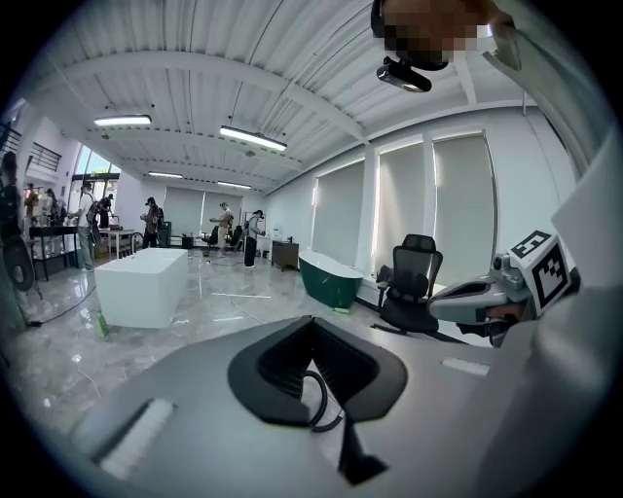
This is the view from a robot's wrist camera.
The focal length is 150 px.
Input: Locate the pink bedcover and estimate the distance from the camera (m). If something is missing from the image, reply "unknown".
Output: unknown
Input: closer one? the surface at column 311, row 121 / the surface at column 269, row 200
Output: the surface at column 311, row 121
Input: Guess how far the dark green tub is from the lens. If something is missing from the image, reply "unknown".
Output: 1.97m
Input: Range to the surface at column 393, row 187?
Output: 2.05m
